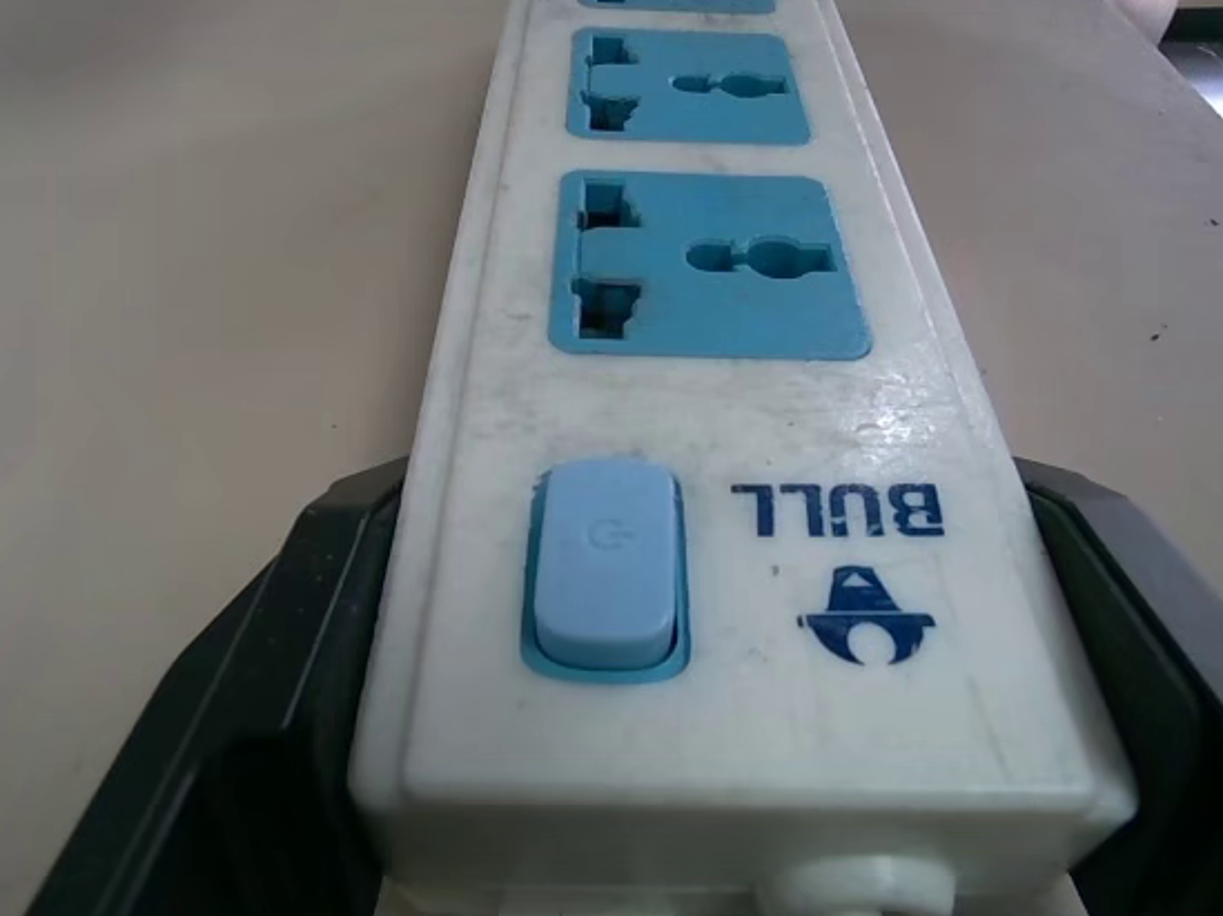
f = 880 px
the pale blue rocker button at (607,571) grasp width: 1.1 cm.
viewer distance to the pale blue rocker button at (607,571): 6.8 cm.
